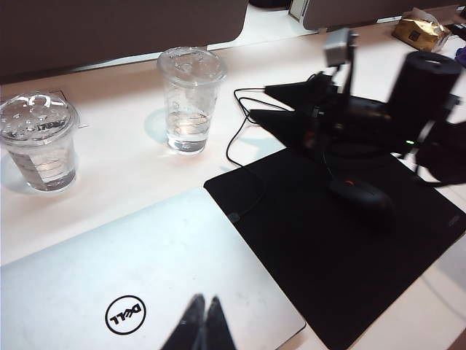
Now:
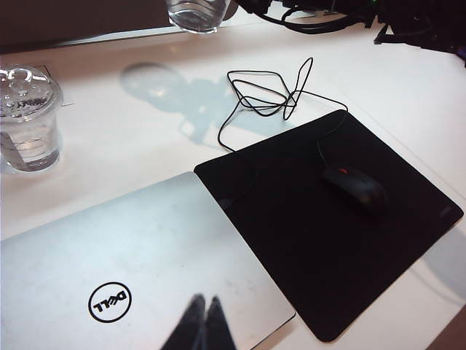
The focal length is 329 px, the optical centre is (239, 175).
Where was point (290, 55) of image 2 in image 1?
[295, 71]
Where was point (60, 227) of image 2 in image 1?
[78, 243]
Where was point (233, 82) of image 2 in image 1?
[239, 99]
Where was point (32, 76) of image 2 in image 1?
[51, 102]
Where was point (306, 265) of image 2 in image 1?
[316, 276]
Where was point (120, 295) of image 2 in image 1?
[135, 308]
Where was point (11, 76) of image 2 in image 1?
[31, 103]
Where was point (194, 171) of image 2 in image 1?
[203, 187]
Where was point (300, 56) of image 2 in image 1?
[304, 72]
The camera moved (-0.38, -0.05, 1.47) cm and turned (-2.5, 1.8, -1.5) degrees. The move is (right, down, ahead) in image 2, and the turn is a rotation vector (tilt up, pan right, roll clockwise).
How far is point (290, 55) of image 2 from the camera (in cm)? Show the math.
Same point in image 1: (295, 71)
Lens distortion: small
With the camera's turn undone = (295, 71) rotated by (2.5, -1.8, 1.5) degrees = (288, 57)
Shift in x = 288 - 290 = -2 px, too small to triangulate
Depth by eye ≈ 77.1 cm
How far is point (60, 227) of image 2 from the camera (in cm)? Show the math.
Same point in image 1: (78, 243)
Lens distortion: small
With the camera's turn undone = (78, 243) rotated by (2.5, -1.8, 1.5) degrees = (65, 225)
Shift in x = 65 - 60 = 5 px, too small to triangulate
Depth by eye ≈ 37.1 cm
